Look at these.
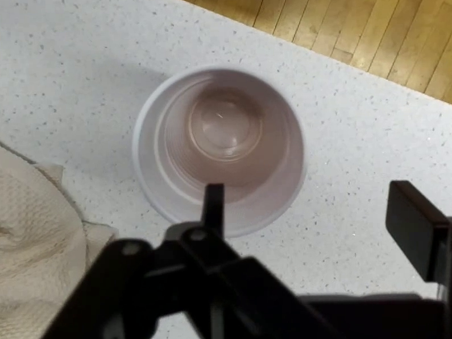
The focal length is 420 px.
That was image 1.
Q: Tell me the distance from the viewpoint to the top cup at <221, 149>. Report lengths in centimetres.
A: 34.6 cm.
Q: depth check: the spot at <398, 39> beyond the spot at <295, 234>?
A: Yes.
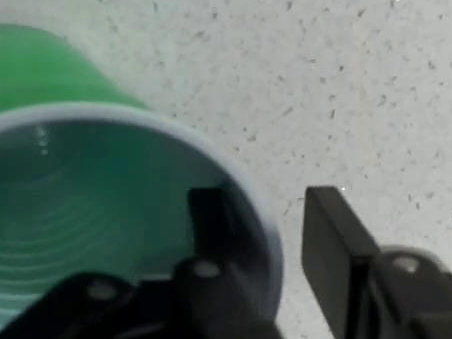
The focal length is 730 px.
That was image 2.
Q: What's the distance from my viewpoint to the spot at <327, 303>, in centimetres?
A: 15.8 cm.
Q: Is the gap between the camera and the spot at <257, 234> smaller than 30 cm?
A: Yes.
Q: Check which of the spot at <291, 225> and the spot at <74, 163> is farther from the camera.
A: The spot at <291, 225>.
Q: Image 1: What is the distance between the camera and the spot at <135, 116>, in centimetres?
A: 34.8 cm.
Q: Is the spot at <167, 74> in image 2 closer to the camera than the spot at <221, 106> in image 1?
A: Yes.
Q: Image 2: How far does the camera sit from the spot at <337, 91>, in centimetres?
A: 26.4 cm.
